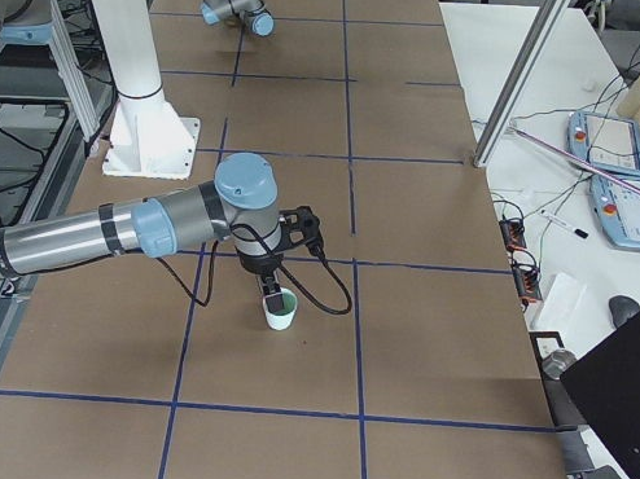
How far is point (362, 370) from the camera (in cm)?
106.6
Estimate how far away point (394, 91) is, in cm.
166.4
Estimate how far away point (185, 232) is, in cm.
61.7
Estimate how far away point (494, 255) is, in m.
1.254
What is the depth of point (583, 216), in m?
1.471
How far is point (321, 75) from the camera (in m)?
1.718
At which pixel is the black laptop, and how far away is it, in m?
(628, 386), 0.825 m
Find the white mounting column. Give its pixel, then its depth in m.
(145, 136), 1.360 m
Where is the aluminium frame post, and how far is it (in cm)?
(531, 64), 114.9 cm
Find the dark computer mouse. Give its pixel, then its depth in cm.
(621, 307), 125.4 cm
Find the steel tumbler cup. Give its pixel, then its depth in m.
(556, 363), 1.088 m
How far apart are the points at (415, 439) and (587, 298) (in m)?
0.700
